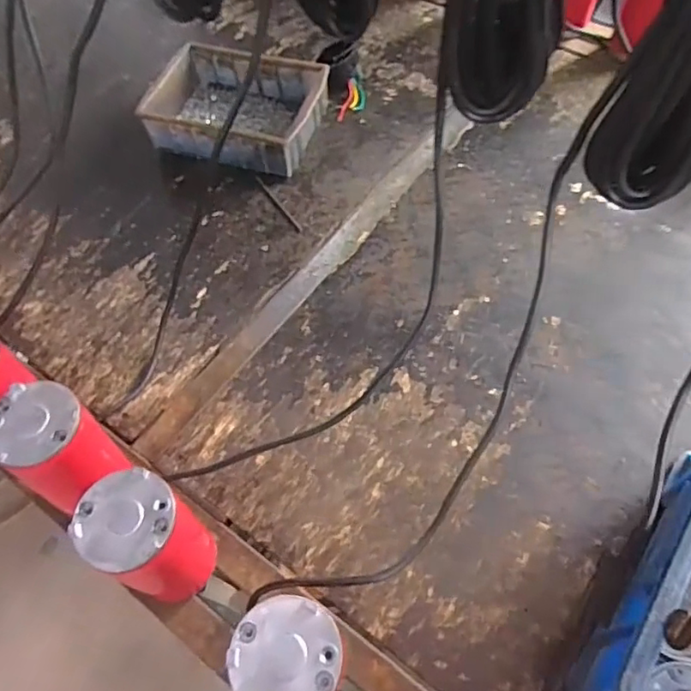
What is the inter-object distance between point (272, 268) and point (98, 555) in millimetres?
445

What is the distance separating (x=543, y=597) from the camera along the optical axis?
1.813ft

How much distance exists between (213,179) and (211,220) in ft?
0.260

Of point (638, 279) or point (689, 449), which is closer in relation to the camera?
point (689, 449)

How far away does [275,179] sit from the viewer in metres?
0.846

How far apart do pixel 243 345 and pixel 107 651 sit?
3.098 feet

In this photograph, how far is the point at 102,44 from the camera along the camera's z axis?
1.000 meters

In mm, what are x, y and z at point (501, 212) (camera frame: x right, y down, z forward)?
(219, -187, 800)

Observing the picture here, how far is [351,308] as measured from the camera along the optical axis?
72.8 cm

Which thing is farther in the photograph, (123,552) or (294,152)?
(294,152)

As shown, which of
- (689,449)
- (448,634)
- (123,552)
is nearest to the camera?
(123,552)

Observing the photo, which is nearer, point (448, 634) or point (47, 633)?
point (448, 634)

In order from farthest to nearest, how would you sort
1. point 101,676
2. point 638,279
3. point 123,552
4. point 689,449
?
1. point 101,676
2. point 638,279
3. point 689,449
4. point 123,552

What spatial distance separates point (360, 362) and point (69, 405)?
32.7 cm

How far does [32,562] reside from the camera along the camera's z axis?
1.381 metres

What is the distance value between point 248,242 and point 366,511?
0.403 metres

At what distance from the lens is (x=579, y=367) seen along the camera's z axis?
26.83 inches

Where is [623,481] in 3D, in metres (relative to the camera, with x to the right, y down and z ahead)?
(0.298, 0.145, 0.611)

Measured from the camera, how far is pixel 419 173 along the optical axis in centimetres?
83.7

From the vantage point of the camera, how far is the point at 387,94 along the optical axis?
0.950 m

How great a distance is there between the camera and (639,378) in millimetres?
688

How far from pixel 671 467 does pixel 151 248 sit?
0.698m

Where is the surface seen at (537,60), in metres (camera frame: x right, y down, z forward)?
(0.127, -0.190, 0.380)
